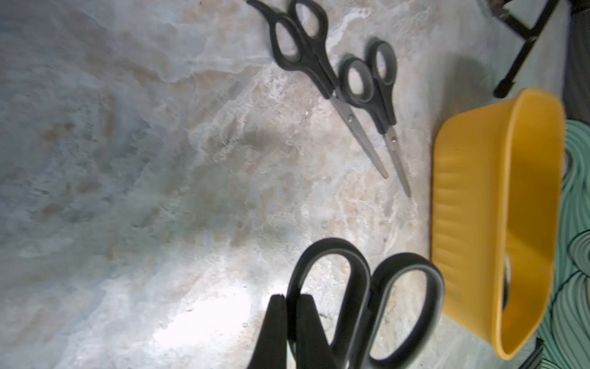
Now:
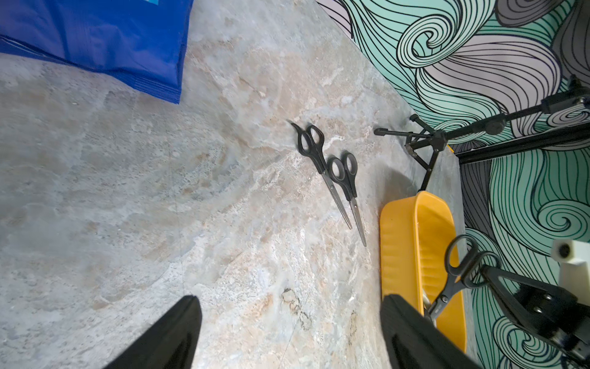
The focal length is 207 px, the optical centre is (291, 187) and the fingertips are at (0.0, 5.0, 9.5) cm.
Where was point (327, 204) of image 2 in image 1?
[345, 151]
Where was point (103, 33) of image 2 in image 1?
out of view
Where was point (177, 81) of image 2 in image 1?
out of view
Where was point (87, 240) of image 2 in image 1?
out of view
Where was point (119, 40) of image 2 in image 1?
out of view
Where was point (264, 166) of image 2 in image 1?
[209, 114]
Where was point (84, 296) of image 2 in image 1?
out of view
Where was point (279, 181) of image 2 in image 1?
[246, 136]
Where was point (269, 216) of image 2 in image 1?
[239, 204]
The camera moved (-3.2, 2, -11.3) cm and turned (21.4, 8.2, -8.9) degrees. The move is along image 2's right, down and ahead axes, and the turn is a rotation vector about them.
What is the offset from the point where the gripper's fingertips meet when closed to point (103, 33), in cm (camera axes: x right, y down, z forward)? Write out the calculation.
Same point in image 1: out of view, so can't triangulate
Estimated depth ~ 14.1 cm
Right of the camera ~ -12.8 cm
Down from the camera ~ -9.9 cm
From the fingertips = (right, down, depth) - fingertips = (-12.8, -9.9, 14.1) - (0.0, 5.0, 9.5) = (-12.8, -14.9, 4.6) cm
If I closed now, would that point be between the fingertips? no
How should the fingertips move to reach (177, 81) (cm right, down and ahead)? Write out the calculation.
Same point in image 1: out of view, so can't triangulate
Estimated depth ~ 16.9 cm
Right of the camera ~ -9.3 cm
Down from the camera ~ -8.2 cm
From the fingertips = (right, down, depth) - fingertips = (-9.3, -8.2, 16.9) - (0.0, 5.0, 9.5) = (-9.3, -13.2, 7.4) cm
If I closed now, would that point be between the fingertips? no
